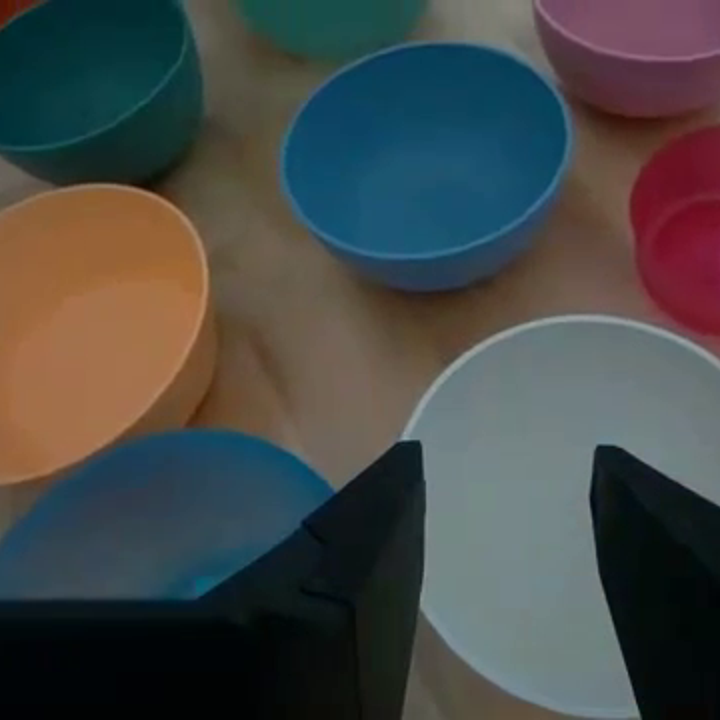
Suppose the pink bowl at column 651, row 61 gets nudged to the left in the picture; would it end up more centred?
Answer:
Yes.
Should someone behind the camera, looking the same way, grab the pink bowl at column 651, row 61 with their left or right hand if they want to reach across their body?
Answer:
Left.
